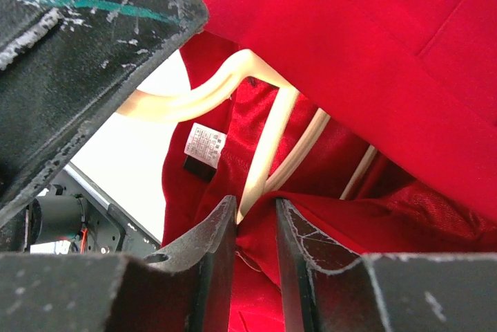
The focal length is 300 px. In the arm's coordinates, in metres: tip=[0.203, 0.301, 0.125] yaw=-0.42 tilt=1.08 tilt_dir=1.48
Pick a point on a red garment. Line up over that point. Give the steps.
Red garment: at (465, 82)
Where the gripper would land: (254, 200)
Gap right in the image ≈ 0.092 m
Gap up in the image ≈ 0.049 m
Image right, in the arm's axes = (cos(yaw), sin(yaw)) = (cos(-0.42), sin(-0.42)) = (0.913, -0.408)
Image up, in the arm's axes = (-sin(yaw), cos(yaw)) = (0.408, 0.913)
Move = gap right × image right + gap up × image up = 0.092 × (0.913, -0.408) + 0.049 × (0.408, 0.913) = (0.104, 0.007) m
New position = tip + move = (0.203, 0.301) + (0.104, 0.007) = (0.307, 0.308) m
Length of the move = √(0.104² + 0.007²) = 0.104 m
Lined up before the move (within 0.02 m)? 0.104 ≥ 0.02, so no
